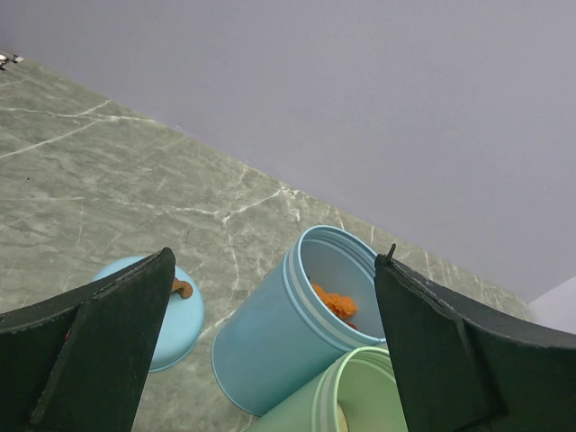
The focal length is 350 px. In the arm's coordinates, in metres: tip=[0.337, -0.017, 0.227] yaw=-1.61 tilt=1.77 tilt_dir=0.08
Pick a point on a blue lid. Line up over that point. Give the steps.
Blue lid: at (183, 321)
Going straight down, the gripper lands: below the image
Offset right in the image ≈ 0.009 m
Offset up in the image ≈ 0.089 m
Image right, in the arm's axes = (cos(yaw), sin(yaw)) = (cos(-1.61), sin(-1.61)) = (-0.039, -0.999)
Image up, in the arm's axes = (-sin(yaw), cos(yaw)) = (0.999, -0.039)
Move = offset right * image right + offset up * image up = 0.009 * (-0.039, -0.999) + 0.089 * (0.999, -0.039) = (0.089, -0.012) m
Goal = tip + move = (0.337, -0.017) + (0.089, -0.012) = (0.426, -0.029) m
Distance to move = sqrt(0.089^2 + (-0.012)^2) = 0.090 m
Already lined up (within 0.02 m)? 0.090 >= 0.02, so no
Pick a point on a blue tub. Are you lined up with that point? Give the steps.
Blue tub: at (283, 337)
Going straight down, the gripper lands: below the image
Offset right in the image ≈ 0.068 m
Offset up in the image ≈ 0.049 m
Image right, in the arm's axes = (cos(yaw), sin(yaw)) = (cos(-1.61), sin(-1.61)) = (-0.039, -0.999)
Image up, in the arm's axes = (-sin(yaw), cos(yaw)) = (0.999, -0.039)
Move = offset right * image right + offset up * image up = 0.068 * (-0.039, -0.999) + 0.049 * (0.999, -0.039) = (0.046, -0.070) m
Goal = tip + move = (0.337, -0.017) + (0.046, -0.070) = (0.383, -0.087) m
Distance to move = sqrt(0.046^2 + (-0.070)^2) = 0.084 m
Lined up (within 0.02 m)? 0.084 >= 0.02, so no
